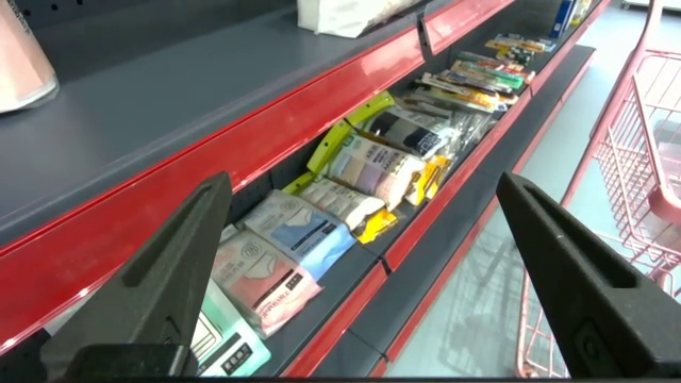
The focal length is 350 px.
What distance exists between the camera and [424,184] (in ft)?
2.50

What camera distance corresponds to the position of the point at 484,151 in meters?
0.95

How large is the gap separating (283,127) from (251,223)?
1.522 feet

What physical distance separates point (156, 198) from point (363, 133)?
65.8 cm

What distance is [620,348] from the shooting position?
0.236ft

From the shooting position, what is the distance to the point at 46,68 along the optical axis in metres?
0.26

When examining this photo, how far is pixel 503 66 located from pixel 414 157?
76.3cm

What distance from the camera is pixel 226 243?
664 mm

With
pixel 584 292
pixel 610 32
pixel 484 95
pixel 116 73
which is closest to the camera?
pixel 584 292

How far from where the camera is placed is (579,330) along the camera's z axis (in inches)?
3.34

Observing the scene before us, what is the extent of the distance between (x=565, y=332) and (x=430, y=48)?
0.36 meters

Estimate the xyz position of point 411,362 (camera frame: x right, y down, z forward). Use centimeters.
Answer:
(21.0, 50.4, 103.6)

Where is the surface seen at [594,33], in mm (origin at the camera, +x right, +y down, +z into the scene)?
(2074, -1312, 2844)

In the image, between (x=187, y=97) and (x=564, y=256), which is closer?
(x=564, y=256)

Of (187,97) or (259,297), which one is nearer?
(187,97)

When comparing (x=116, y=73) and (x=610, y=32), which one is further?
(x=610, y=32)

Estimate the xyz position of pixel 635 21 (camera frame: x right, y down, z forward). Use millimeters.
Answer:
(2575, -1501, 3045)

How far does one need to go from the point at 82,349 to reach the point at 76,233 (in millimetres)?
143

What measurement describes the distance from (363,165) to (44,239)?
0.64 m

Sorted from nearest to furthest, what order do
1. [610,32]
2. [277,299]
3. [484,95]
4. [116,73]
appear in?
[116,73]
[277,299]
[484,95]
[610,32]

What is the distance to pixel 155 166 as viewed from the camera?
19.8 cm

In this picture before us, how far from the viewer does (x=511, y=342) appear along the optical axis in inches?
42.56

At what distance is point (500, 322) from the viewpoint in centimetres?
112.9
